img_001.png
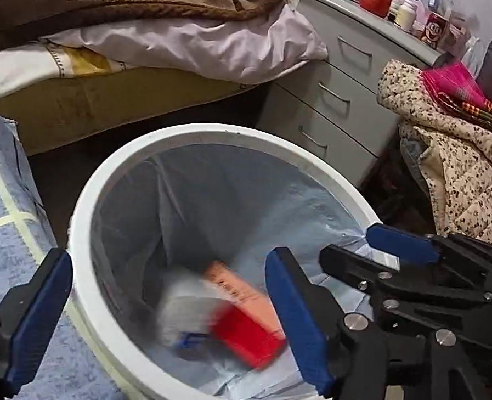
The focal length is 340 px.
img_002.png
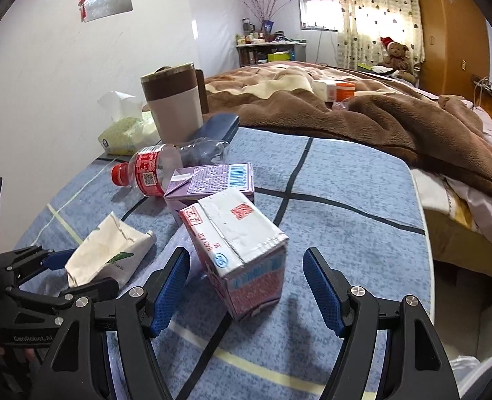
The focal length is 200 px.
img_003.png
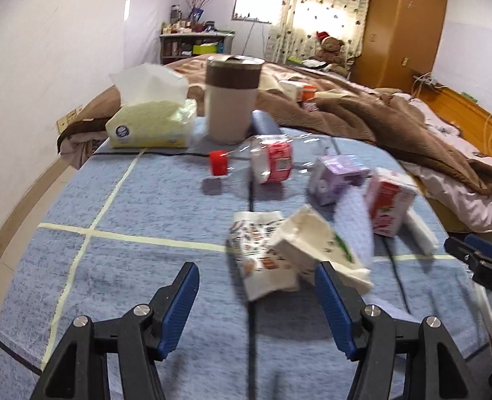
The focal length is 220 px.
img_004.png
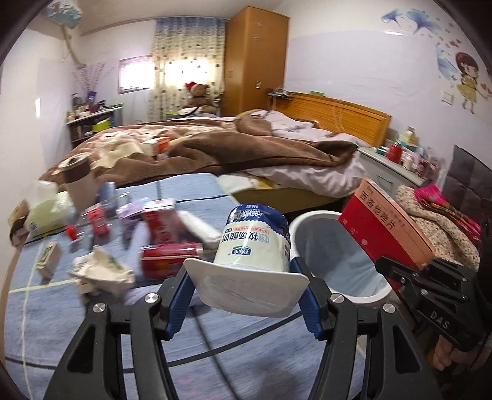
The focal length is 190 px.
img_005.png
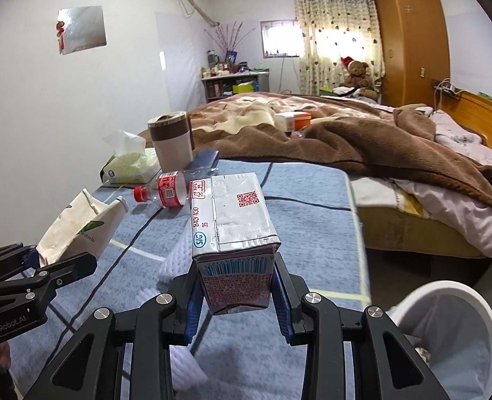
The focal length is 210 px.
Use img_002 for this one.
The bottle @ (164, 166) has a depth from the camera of 8 inches.
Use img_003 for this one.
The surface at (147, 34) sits 59 inches from the camera.
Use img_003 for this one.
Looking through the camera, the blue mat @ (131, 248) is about 7 inches away.
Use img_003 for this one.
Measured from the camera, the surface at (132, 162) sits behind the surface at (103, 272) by 5 inches.
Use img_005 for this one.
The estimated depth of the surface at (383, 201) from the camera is 20 inches.
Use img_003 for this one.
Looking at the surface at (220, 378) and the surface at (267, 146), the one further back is the surface at (267, 146).
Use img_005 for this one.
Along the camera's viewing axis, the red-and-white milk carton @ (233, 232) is 3 inches out.
